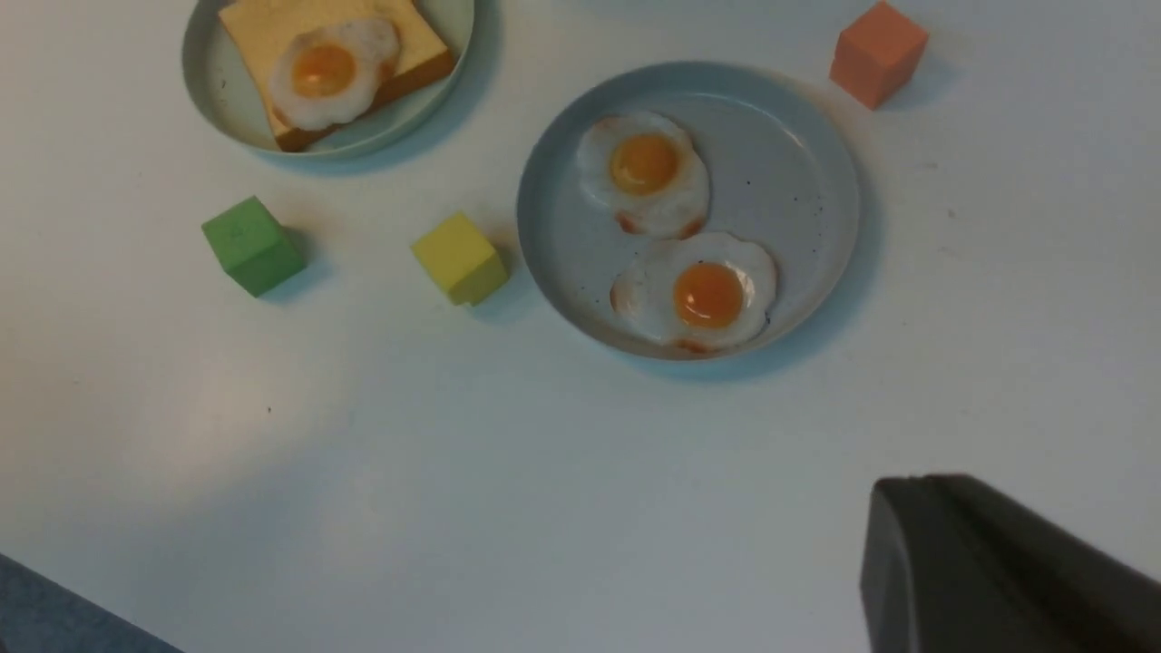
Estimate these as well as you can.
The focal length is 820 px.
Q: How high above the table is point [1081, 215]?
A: Its height is 0 mm.
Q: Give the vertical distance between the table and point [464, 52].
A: Its height is 17 mm.
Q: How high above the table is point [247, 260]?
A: It's 31 mm up.
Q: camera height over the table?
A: It's 417 mm up.
